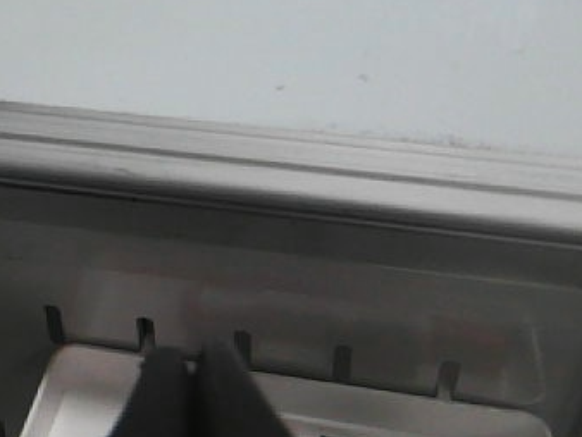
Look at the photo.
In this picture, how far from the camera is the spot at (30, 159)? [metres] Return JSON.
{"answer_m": 0.224}
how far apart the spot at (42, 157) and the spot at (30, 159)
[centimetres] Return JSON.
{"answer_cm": 0.3}
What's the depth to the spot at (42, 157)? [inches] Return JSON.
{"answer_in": 8.8}
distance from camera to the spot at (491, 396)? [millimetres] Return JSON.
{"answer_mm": 351}
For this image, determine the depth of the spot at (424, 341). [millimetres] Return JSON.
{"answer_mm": 331}
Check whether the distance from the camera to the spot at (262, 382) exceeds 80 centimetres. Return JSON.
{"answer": false}
